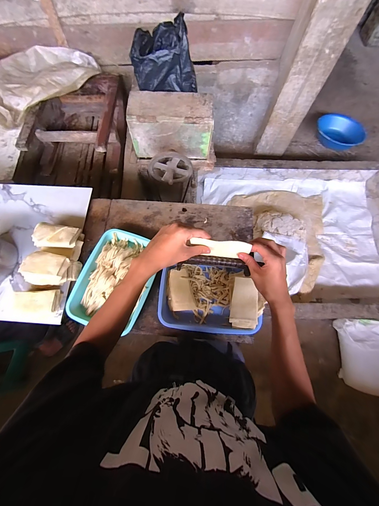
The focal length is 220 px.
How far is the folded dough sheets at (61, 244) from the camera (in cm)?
73.0
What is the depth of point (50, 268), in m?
0.654
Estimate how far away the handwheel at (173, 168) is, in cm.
103.1
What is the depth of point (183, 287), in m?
0.688
